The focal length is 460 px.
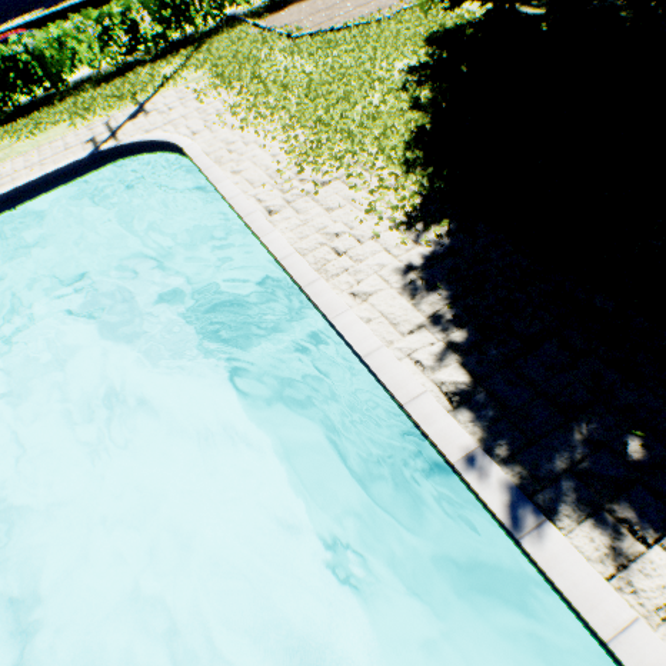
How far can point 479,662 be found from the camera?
493 cm

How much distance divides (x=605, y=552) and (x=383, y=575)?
126 inches

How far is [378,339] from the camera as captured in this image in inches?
216

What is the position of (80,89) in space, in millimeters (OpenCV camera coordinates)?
(-9117, -8776, 17271)

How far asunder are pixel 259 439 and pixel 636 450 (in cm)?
579

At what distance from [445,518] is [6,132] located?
1813 cm

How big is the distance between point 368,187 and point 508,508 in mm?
5799

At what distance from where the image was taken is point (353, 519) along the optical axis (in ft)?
21.4

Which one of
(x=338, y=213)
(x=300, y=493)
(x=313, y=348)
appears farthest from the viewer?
(x=313, y=348)

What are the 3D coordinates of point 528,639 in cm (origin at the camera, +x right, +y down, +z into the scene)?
(221, 348, 496)

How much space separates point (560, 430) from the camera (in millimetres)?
4191

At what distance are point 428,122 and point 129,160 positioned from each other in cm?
821

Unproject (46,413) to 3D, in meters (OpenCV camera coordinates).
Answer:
(-6.31, 1.81, 10.17)

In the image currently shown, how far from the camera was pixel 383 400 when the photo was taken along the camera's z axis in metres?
5.78

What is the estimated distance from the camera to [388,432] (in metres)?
6.65

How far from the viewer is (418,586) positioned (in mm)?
5657

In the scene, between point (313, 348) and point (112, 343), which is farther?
point (112, 343)

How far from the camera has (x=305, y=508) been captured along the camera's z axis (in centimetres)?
686

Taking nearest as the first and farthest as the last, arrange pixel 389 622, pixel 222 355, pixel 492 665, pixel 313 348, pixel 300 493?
pixel 492 665 < pixel 389 622 < pixel 300 493 < pixel 313 348 < pixel 222 355

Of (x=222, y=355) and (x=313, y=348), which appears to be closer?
(x=313, y=348)

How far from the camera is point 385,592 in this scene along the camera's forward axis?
571cm

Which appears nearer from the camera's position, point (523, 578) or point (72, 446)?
point (523, 578)

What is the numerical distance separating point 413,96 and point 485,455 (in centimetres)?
851
